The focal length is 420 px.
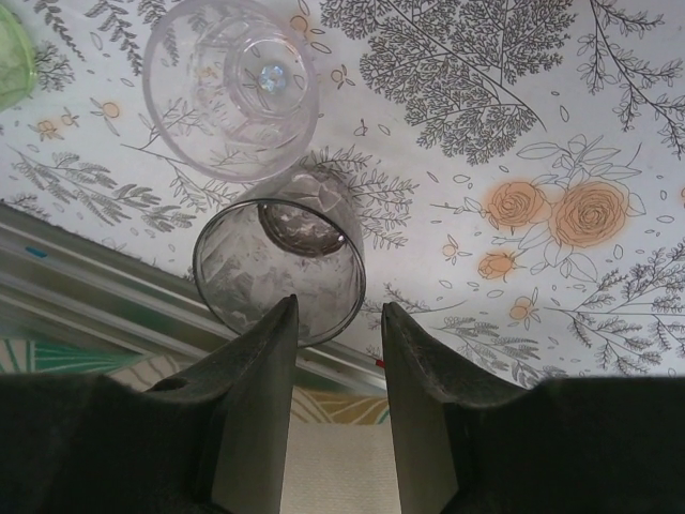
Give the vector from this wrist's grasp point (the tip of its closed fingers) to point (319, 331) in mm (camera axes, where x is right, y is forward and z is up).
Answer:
(-9, 37, -14)

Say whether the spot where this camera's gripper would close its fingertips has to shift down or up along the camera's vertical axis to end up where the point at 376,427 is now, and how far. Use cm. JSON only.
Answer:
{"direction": "down", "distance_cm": 6.8}

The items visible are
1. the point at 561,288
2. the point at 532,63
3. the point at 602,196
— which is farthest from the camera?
the point at 561,288

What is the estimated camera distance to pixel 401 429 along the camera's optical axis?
0.095 meters

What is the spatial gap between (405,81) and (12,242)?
10.80 inches

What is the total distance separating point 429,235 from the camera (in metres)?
0.244

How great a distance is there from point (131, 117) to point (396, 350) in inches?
8.04

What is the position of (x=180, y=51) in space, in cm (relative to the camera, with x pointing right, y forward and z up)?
(-8.2, 20.8, 10.1)

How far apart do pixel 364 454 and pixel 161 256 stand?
17.3 centimetres

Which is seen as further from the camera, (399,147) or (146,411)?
(399,147)

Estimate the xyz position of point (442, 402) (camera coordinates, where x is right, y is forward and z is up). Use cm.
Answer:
(1.4, 5.8, -2.0)

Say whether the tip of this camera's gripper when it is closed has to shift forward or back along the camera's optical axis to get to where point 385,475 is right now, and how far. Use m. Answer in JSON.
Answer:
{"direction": "forward", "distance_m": 0.051}

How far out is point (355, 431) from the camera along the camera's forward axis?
0.695 ft

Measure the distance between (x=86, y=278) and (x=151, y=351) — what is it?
2.74 inches

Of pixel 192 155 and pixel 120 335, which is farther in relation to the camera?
pixel 120 335

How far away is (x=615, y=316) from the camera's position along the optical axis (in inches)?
10.18

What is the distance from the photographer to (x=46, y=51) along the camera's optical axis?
8.46 inches

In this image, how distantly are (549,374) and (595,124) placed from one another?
0.167 metres

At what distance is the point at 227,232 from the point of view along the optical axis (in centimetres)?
19.6

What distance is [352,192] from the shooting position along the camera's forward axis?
236 millimetres

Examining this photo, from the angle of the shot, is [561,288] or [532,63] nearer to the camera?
[532,63]

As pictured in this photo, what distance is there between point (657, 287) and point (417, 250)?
0.471ft

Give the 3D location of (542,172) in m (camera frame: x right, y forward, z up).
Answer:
(0.104, 0.221, 0.043)

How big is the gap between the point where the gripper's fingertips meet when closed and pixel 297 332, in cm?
1.8

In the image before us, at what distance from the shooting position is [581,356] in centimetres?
27.6

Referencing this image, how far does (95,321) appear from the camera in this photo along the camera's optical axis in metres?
0.304

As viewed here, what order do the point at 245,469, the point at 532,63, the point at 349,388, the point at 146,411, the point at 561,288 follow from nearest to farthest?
the point at 146,411 < the point at 245,469 < the point at 532,63 < the point at 561,288 < the point at 349,388
